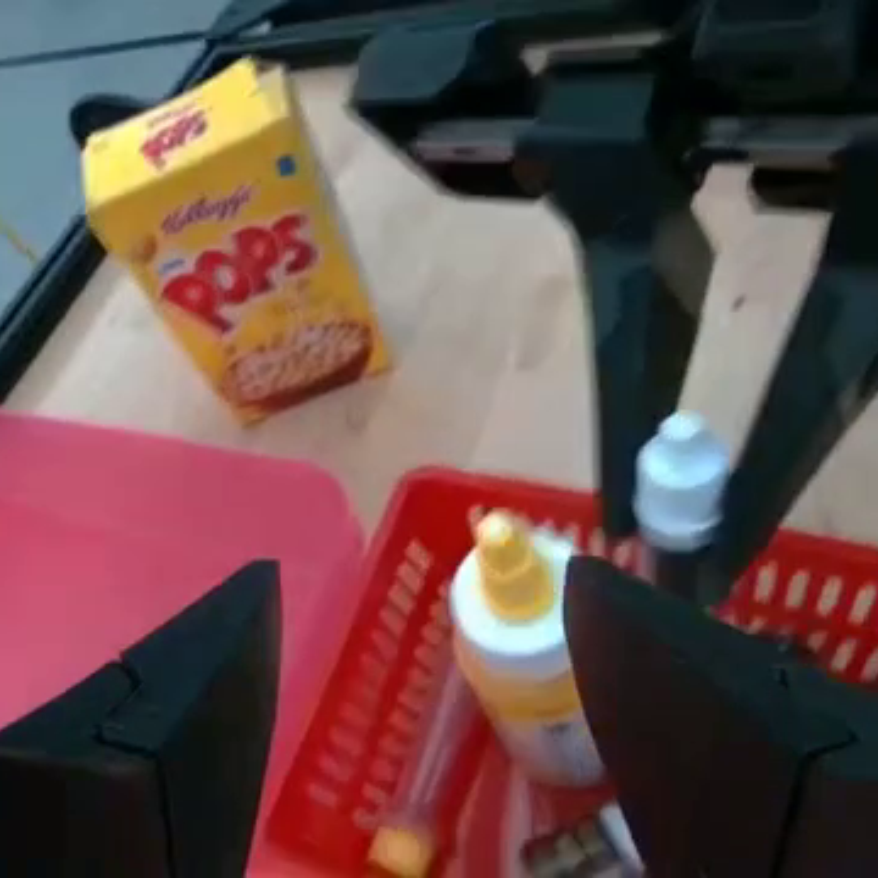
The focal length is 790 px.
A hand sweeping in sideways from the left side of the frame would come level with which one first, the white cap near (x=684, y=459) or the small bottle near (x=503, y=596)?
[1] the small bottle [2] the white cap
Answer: [1] the small bottle
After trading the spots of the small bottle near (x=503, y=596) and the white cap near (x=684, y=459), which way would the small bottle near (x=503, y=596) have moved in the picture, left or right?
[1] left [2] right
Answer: [2] right
